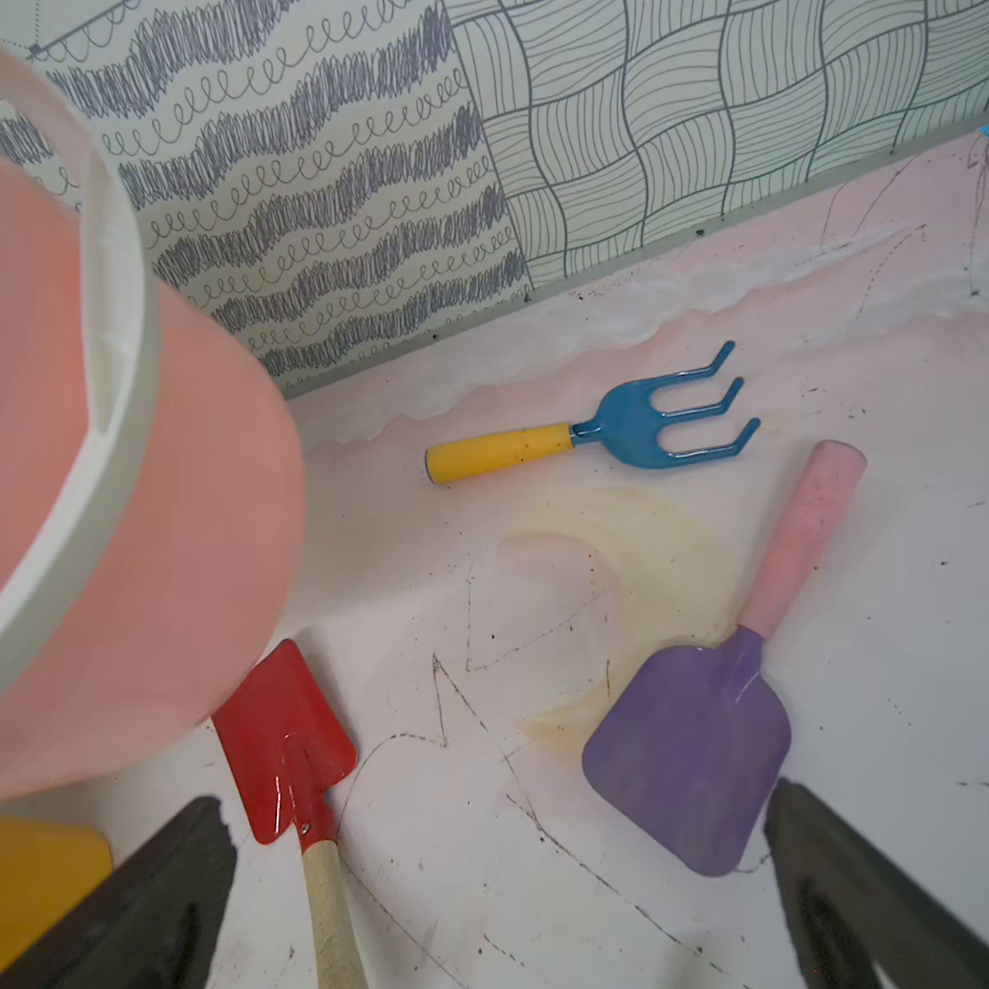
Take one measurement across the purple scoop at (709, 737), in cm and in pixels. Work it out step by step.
Physical size ≈ 9.0 cm
Edge pixels: (644, 828), (761, 667)
Apparent size = √((761 − 644)² + (828 − 667)²) = 199 px
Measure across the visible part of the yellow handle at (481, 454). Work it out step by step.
Physical size ≈ 9.9 cm
Edge pixels: (426, 468), (569, 432)
Apparent size = √((569 − 426)² + (468 − 432)²) = 147 px
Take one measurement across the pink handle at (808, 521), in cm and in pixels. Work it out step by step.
Physical size ≈ 10.0 cm
Edge pixels: (756, 632), (846, 443)
Apparent size = √((846 − 756)² + (632 − 443)²) = 209 px
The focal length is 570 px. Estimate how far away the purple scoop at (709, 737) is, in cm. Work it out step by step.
Depth = focal length × physical size / apparent size = 570 × 9.0 / 199 = 25.8 cm
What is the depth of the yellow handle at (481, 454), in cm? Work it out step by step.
Depth = focal length × physical size / apparent size = 570 × 9.9 / 147 = 38.4 cm
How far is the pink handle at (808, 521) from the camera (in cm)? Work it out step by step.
Depth = focal length × physical size / apparent size = 570 × 10.0 / 209 = 27.3 cm
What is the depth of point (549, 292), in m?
0.506
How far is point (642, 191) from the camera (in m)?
0.459
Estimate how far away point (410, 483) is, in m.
0.420
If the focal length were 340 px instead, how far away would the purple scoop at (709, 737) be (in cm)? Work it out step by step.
Depth = focal length × physical size / apparent size = 340 × 9.0 / 199 = 15.4 cm
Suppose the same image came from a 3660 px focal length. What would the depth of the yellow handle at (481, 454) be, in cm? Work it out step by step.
Depth = focal length × physical size / apparent size = 3660 × 9.9 / 147 = 246.5 cm
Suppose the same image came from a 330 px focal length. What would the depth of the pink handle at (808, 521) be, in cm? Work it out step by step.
Depth = focal length × physical size / apparent size = 330 × 10.0 / 209 = 15.8 cm
